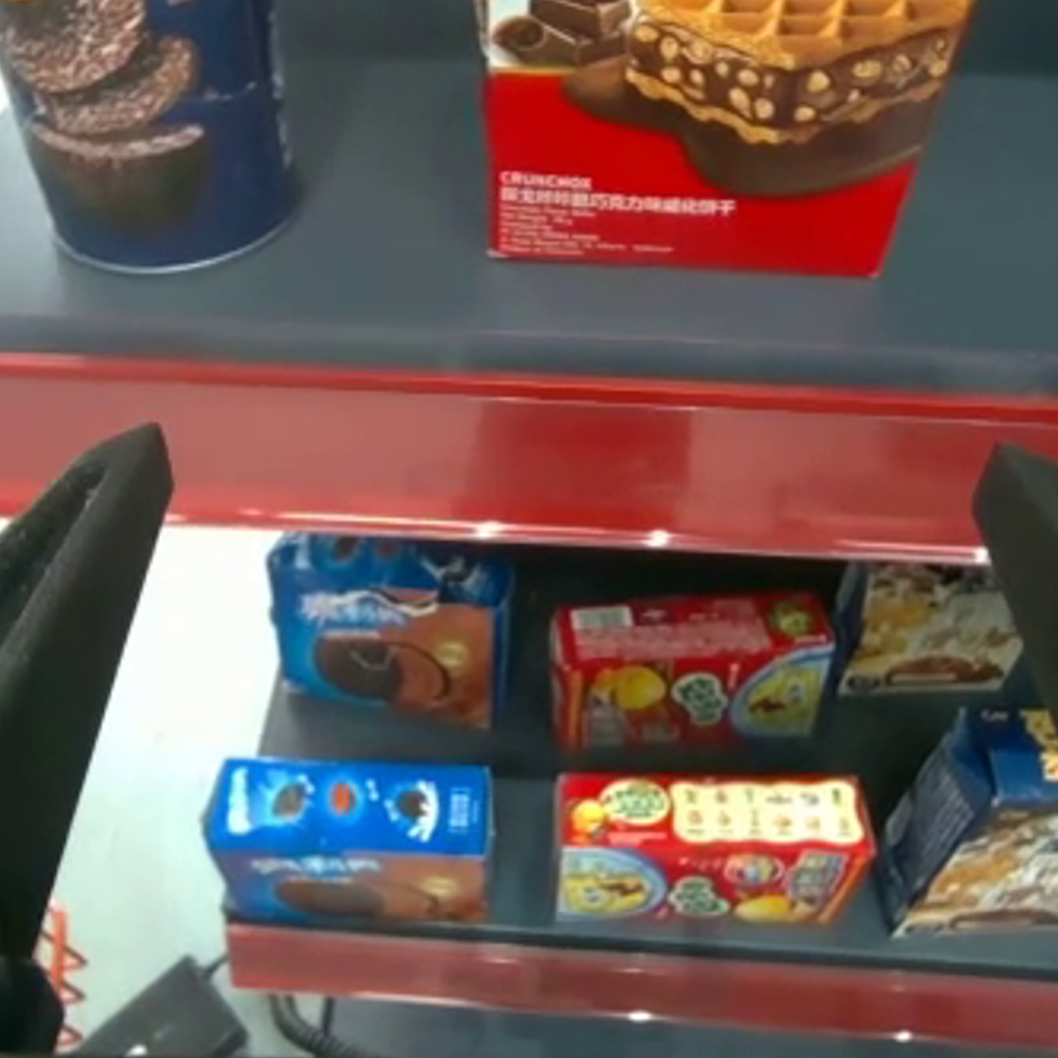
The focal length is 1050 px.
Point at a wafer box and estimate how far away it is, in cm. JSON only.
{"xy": [732, 106], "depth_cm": 22.8}
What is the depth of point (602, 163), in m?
0.242
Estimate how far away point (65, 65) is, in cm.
22.6
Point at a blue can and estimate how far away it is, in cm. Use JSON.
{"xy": [144, 106], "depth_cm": 23.4}
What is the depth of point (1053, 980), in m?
0.526
